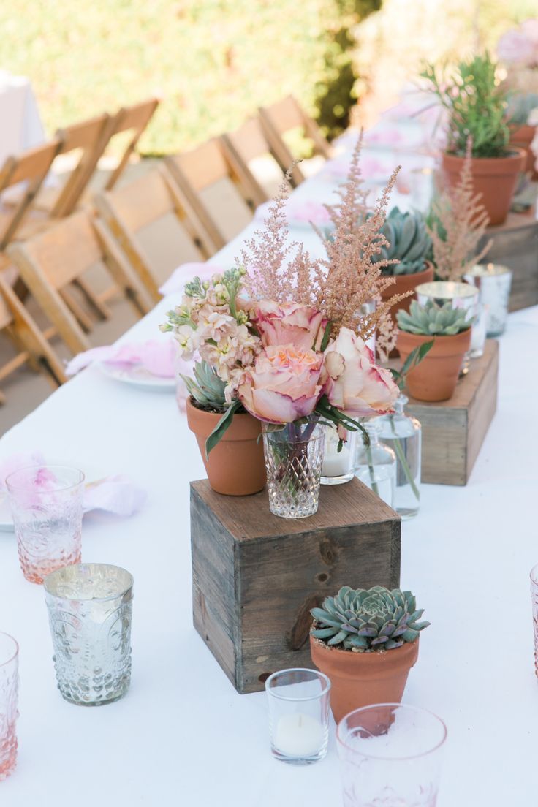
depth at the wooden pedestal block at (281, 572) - 1.41 metres
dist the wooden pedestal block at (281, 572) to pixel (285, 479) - 0.08 metres
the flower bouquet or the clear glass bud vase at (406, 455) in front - the flower bouquet
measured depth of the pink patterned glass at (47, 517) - 1.58 metres
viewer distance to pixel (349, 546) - 1.43 metres
